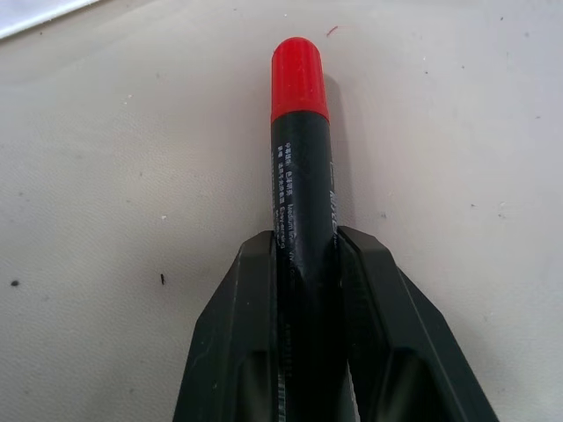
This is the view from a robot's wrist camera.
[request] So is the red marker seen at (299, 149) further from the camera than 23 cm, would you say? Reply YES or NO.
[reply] NO
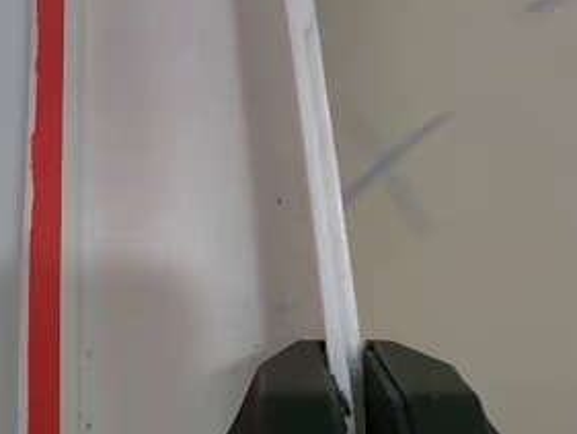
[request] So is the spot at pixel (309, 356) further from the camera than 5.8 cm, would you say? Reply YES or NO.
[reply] YES
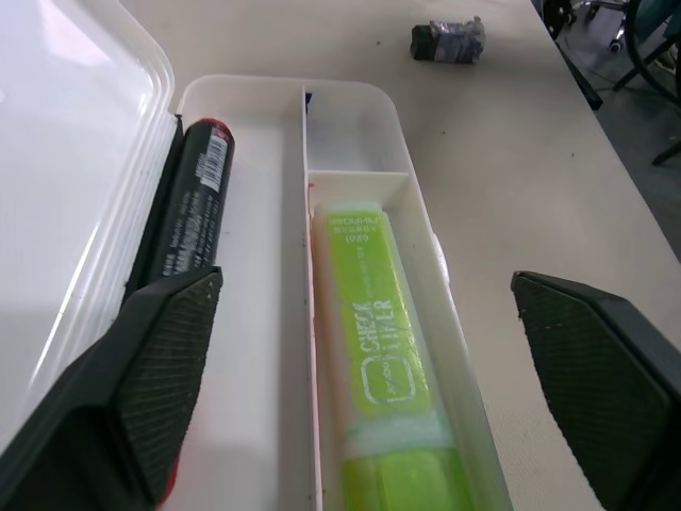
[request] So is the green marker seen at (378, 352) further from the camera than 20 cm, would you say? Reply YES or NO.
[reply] NO
